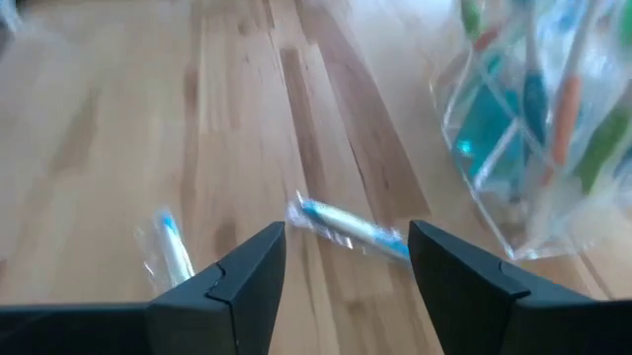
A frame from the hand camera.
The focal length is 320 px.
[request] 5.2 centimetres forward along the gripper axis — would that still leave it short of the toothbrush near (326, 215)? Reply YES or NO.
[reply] YES
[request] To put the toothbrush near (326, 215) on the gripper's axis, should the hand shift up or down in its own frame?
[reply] down
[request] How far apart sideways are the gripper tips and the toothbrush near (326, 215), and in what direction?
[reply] left 0.8 centimetres
